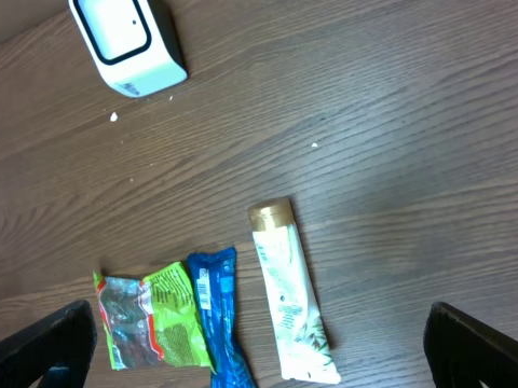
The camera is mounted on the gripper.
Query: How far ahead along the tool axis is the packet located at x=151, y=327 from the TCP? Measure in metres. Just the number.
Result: 0.274
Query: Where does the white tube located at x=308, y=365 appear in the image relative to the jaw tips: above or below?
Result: Below
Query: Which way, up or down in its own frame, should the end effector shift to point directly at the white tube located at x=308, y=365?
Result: down
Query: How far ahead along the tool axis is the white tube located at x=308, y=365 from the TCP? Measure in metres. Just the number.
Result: 0.198
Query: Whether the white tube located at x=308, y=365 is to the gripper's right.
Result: Yep
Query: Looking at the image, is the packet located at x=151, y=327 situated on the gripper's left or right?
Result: left
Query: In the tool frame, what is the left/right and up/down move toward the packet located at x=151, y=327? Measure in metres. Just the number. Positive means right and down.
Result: (-0.143, 0.284)
